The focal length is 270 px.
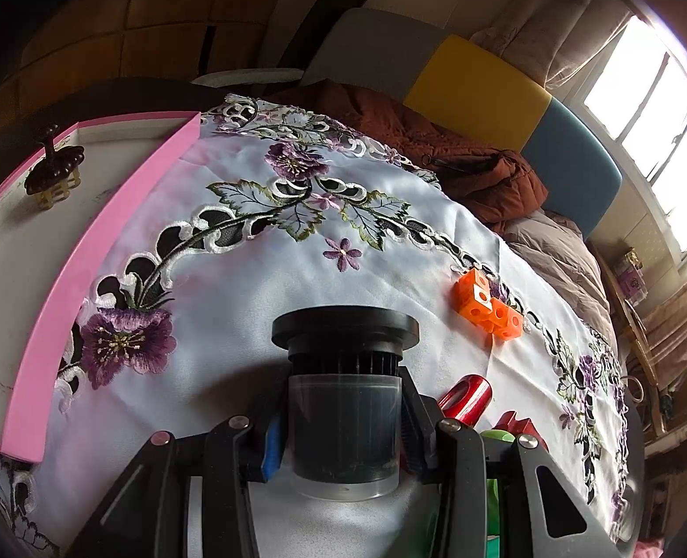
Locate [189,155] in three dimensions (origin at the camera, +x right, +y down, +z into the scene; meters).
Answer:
(-0.138, -0.115, 0.198)

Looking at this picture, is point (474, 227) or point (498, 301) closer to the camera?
point (498, 301)

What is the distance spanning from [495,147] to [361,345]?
708 millimetres

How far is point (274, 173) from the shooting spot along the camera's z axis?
0.217m

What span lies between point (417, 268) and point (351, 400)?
143 mm

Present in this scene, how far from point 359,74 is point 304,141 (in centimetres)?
67.0

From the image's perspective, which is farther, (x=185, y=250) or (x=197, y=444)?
(x=185, y=250)

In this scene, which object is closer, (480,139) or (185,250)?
(185,250)

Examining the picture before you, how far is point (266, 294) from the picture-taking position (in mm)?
140

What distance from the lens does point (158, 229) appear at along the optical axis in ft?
0.463

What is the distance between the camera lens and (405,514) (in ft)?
0.298

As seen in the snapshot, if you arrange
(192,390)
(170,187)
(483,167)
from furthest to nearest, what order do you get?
(483,167)
(170,187)
(192,390)

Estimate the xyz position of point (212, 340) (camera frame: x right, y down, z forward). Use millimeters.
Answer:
(-62, 28, 114)

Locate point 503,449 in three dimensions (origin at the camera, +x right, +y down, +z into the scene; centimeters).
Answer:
(5.3, 5.4, 6.4)

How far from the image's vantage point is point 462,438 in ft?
0.212

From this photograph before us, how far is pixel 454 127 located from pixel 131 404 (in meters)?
0.880

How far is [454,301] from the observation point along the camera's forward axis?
0.647 ft

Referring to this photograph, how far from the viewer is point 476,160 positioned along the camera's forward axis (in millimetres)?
518

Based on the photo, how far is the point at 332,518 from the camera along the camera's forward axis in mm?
82

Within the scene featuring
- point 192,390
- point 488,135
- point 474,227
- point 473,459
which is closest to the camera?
point 473,459

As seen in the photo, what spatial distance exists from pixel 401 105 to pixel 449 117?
151 millimetres

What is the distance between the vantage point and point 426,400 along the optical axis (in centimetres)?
8.8

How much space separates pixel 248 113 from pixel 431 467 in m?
0.366
